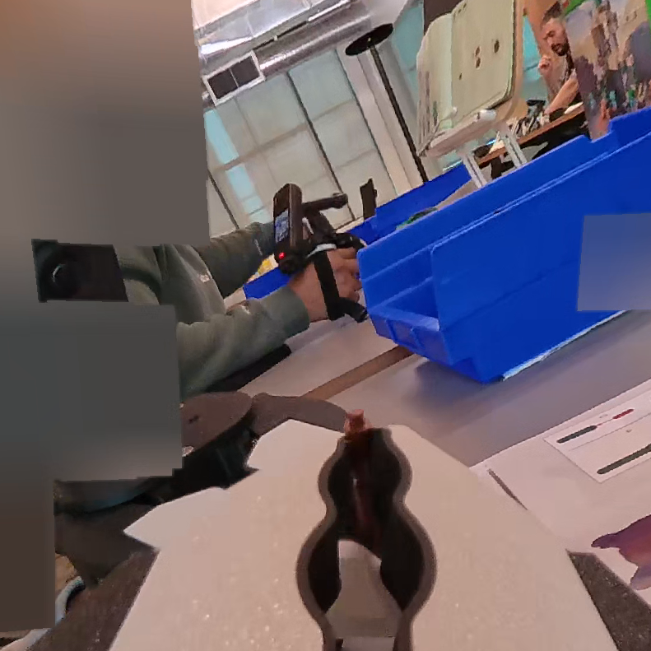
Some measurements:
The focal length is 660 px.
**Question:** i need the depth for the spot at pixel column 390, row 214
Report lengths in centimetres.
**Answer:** 167.0 centimetres.

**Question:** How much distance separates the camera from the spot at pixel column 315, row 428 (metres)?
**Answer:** 0.205 metres.

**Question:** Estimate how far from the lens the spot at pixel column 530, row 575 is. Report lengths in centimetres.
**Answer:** 8.2 centimetres.

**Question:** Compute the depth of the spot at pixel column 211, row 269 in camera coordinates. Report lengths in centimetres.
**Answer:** 117.2 centimetres.

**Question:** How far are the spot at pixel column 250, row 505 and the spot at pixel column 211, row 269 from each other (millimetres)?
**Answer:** 1090 millimetres.

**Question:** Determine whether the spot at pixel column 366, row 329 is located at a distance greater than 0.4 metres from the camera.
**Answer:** Yes.

